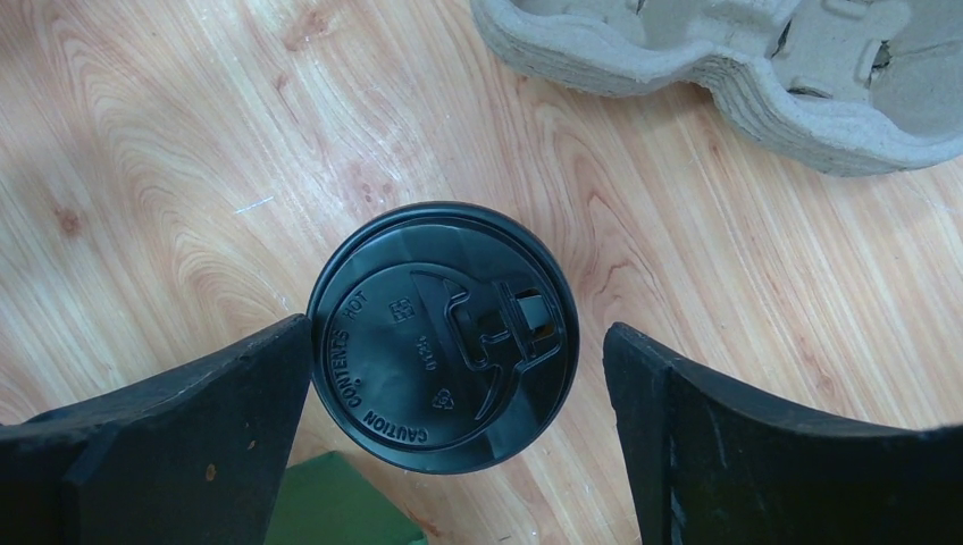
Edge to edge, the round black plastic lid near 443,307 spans 3.1 inches.
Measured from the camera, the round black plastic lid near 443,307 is 5.6 inches away.
